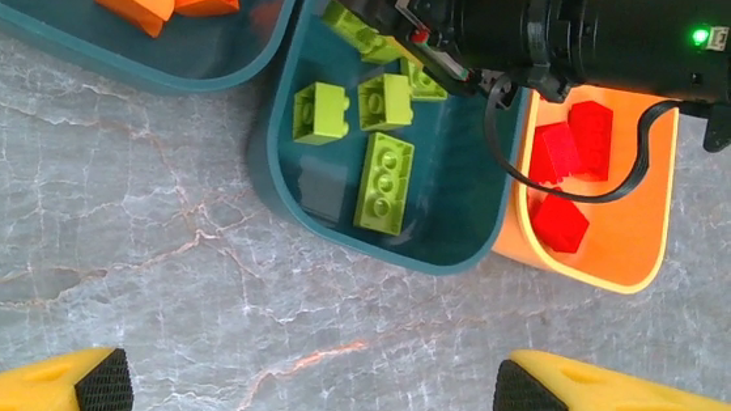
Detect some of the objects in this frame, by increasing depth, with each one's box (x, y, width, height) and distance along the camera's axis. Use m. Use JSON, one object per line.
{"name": "green lego brick", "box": [293, 82, 56, 63], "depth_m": 0.302}
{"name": "green lego brick", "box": [358, 73, 55, 58], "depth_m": 0.326}
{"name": "green lego brick", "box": [354, 132, 61, 104], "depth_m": 0.348}
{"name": "red lego brick", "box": [528, 122, 57, 61], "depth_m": 0.391}
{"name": "red lego brick", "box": [531, 195, 59, 58], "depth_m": 0.401}
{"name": "orange plastic bin", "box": [493, 86, 186, 209], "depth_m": 0.411}
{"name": "red lego brick", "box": [569, 101, 44, 80], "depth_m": 0.432}

